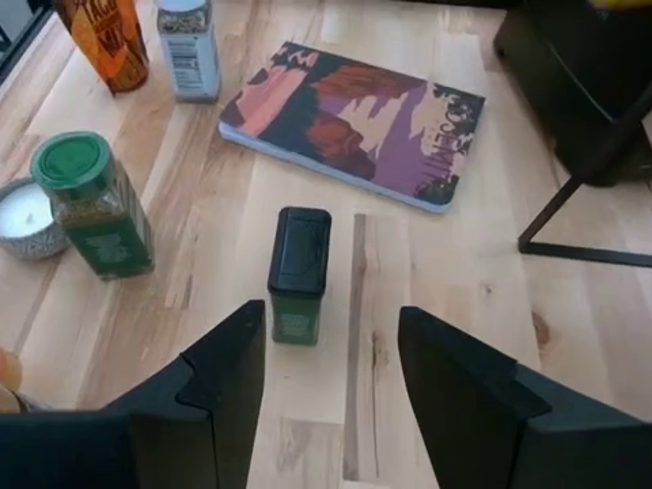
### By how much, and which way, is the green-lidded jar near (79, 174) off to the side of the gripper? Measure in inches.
The left/right gap between the gripper fingers and the green-lidded jar near (79, 174) measures 5.2 inches left.

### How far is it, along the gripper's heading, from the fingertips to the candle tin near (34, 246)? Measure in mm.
Along where the gripper points, the separation between its tips and the candle tin near (34, 246) is 201 millimeters.

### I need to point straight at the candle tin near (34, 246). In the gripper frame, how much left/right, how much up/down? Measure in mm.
In the gripper's own frame, pointing the fingers straight at the candle tin near (34, 246) calls for a shift of 201 millimeters left and 55 millimeters down.

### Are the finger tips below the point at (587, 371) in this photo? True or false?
False.

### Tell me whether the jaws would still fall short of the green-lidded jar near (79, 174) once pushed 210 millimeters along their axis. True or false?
False.

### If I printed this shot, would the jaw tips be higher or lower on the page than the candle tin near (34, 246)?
The jaw tips are lower in the shot.

